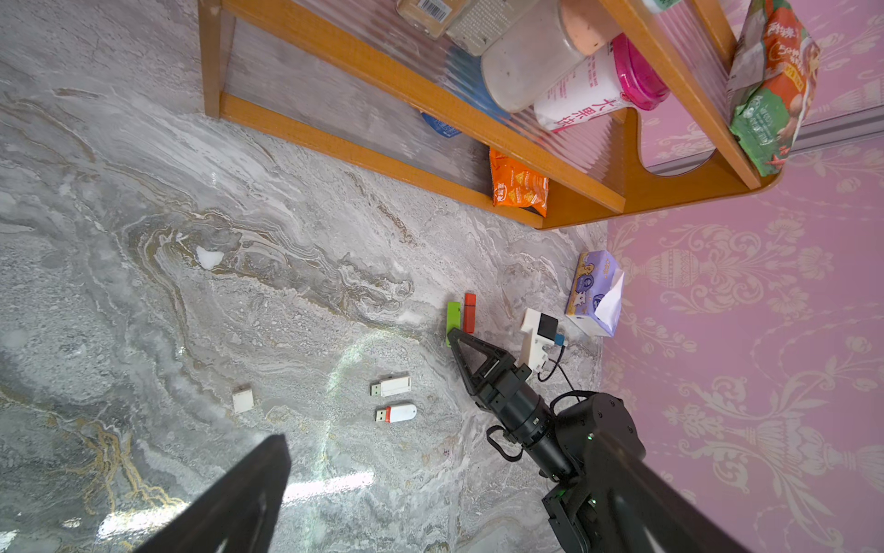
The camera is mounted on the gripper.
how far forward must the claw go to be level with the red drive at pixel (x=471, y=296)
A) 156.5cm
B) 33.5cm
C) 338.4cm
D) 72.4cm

B

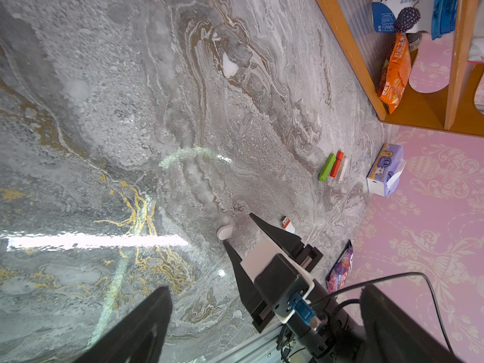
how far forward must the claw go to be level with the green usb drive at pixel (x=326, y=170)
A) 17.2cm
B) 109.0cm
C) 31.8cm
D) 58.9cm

C

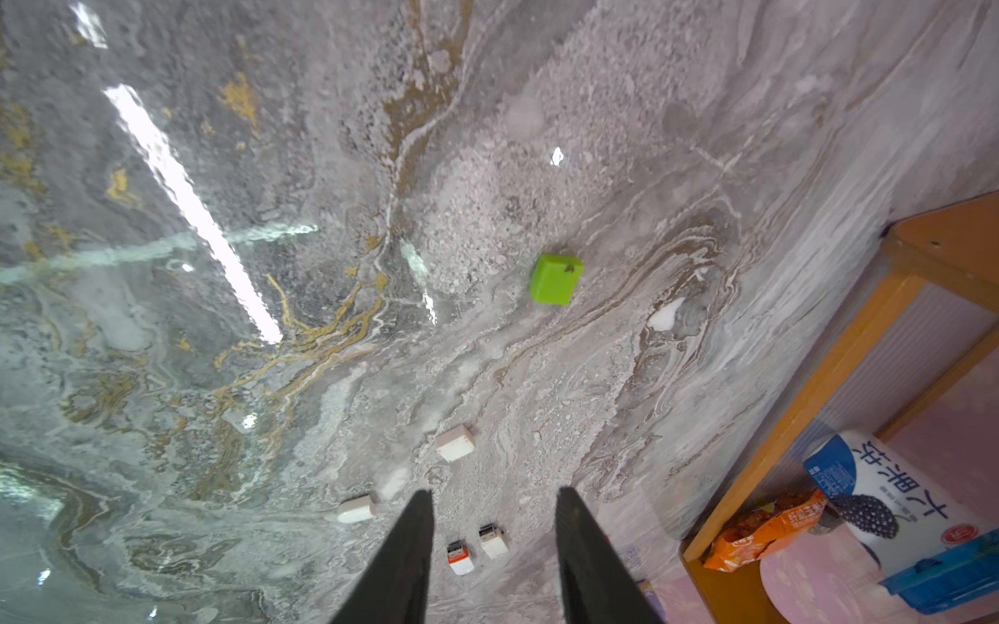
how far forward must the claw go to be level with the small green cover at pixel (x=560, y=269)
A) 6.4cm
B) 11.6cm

A

